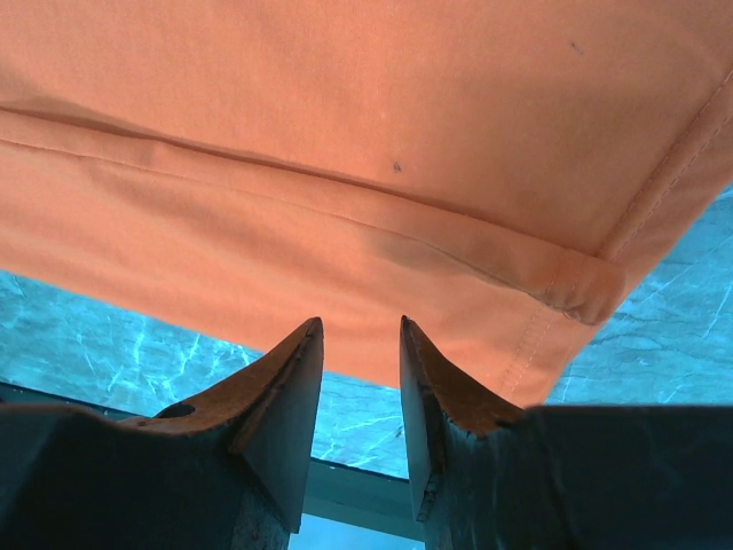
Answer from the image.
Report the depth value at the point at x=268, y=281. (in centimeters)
19.4
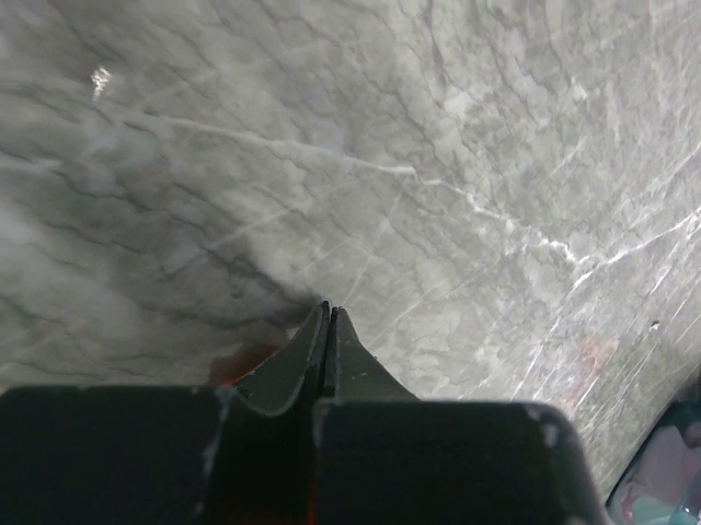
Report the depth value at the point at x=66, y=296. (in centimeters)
10.4
